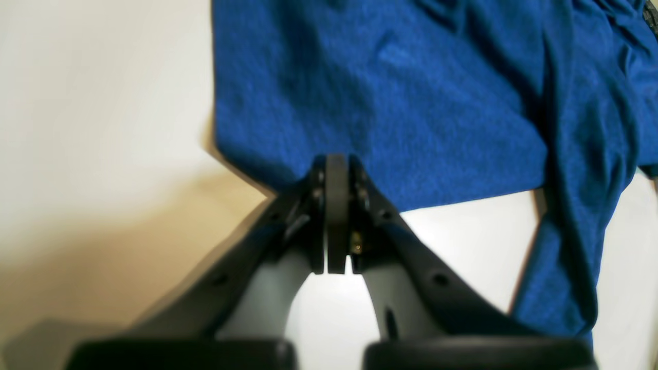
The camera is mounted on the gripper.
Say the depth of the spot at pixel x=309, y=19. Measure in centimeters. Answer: Roughly 15.2 cm from the viewpoint.
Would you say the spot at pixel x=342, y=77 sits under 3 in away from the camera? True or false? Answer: false
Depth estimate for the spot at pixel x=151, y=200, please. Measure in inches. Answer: About 4.7 in.
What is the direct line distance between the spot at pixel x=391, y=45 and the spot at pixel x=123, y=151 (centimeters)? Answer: Somewhere around 15.4 cm.
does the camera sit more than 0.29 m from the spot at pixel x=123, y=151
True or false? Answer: false
